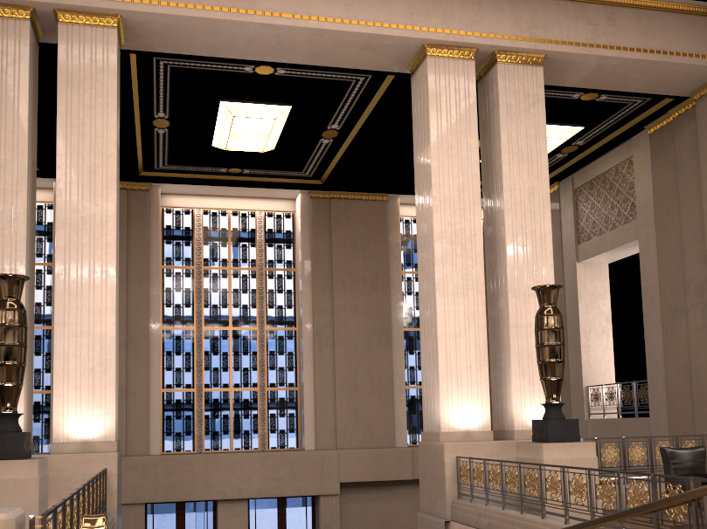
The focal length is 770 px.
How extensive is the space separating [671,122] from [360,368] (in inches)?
302

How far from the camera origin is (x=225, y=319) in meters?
16.8

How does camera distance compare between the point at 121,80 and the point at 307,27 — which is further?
the point at 121,80

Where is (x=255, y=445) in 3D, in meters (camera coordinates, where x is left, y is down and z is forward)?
(2.13, 3.93, 16.37)

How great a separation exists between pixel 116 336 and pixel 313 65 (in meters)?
4.85

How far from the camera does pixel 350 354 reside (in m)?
16.6

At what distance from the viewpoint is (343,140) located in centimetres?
1474

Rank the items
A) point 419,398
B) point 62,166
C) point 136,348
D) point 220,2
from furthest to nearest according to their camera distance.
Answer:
point 419,398 > point 136,348 > point 220,2 > point 62,166

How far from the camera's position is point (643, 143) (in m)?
14.2

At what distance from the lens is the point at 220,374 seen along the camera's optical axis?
16.5m

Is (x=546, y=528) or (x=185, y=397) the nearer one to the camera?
(x=546, y=528)

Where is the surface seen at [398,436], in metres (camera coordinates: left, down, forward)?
(-0.98, 3.76, 16.60)

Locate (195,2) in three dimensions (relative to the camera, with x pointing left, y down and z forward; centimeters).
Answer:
(199, -327, 1003)

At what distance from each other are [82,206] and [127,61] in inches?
111

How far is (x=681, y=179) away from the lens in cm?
1309

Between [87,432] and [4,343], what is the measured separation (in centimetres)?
181

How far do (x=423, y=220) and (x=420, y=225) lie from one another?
11 cm

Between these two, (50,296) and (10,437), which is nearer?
(10,437)

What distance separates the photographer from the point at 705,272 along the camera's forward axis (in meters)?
12.4

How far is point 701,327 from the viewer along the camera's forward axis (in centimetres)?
1236

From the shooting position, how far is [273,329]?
17.0 meters

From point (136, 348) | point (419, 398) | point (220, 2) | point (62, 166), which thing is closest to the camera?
point (62, 166)

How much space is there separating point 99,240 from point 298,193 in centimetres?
835
